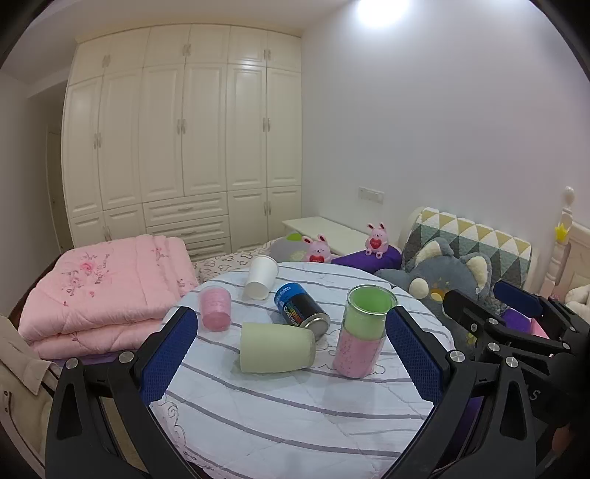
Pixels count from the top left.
1. What's the depth of the surface at <386, 203> in this frame?
Looks like 1.41 m.
2. Measure the straight-line distance from the surface at <299, 247> to the surface at <386, 203>.
Estimated: 0.66 m.
3. The surface at <249, 214> to the surface at <244, 426>, how far?
roughly 2.03 m
4. What's the length of the vector from the surface at <350, 339> to the surface at <430, 170>?
~1.20 m
